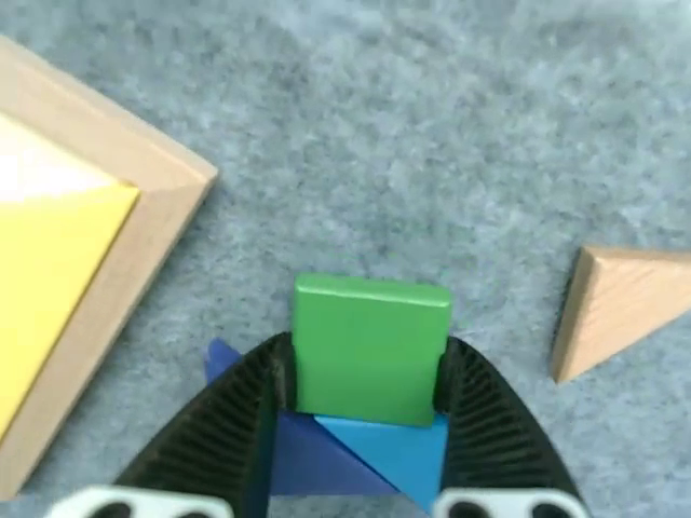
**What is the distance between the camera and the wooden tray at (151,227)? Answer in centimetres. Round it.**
About 10 centimetres.

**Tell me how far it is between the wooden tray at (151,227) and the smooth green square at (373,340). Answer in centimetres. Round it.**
About 5 centimetres.

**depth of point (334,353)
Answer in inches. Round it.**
About 4 inches.

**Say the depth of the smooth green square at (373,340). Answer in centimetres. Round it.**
About 11 centimetres.

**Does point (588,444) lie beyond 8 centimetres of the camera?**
Yes.

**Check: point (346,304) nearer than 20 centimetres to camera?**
Yes.

